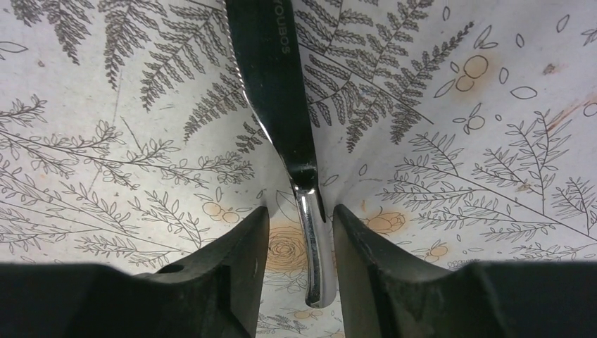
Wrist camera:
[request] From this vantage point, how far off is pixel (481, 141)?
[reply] Approx. 12.8 cm.
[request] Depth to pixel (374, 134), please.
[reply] Approx. 12.3 cm.
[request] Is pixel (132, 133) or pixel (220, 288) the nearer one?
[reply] Pixel (220, 288).
